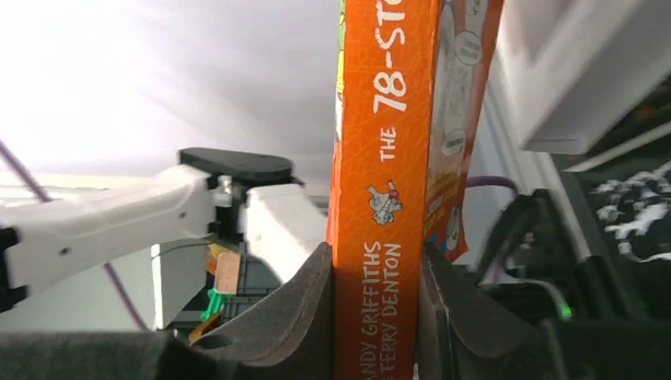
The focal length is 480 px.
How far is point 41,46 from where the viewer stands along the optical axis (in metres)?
0.50

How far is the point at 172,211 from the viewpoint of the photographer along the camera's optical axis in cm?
46.0

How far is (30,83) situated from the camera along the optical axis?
0.54 meters

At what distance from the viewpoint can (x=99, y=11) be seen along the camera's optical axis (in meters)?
0.47

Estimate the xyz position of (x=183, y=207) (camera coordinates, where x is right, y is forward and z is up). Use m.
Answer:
(-0.143, 0.468, -0.017)

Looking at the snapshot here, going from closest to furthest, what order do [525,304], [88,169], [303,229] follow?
1. [525,304]
2. [303,229]
3. [88,169]

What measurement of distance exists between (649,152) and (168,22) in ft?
1.41

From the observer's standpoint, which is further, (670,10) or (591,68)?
(591,68)

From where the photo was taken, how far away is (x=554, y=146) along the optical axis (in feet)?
0.88

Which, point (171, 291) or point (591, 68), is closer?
point (591, 68)

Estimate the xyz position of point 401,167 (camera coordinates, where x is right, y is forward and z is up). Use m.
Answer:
(0.016, 0.114, 0.006)

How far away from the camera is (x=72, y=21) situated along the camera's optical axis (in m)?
0.48

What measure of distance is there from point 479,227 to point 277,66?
0.879 feet

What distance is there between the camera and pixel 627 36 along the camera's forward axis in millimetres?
191

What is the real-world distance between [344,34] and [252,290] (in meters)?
2.36

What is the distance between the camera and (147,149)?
60.9 cm

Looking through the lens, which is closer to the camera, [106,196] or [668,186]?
[668,186]

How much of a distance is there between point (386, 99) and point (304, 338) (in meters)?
0.06

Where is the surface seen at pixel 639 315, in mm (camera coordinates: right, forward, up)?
(159, 232, -66)

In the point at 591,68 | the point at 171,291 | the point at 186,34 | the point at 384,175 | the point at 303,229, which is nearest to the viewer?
the point at 384,175

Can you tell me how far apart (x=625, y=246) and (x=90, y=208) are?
15.66 inches

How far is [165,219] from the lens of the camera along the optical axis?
0.46m

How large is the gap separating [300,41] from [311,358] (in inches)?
17.40
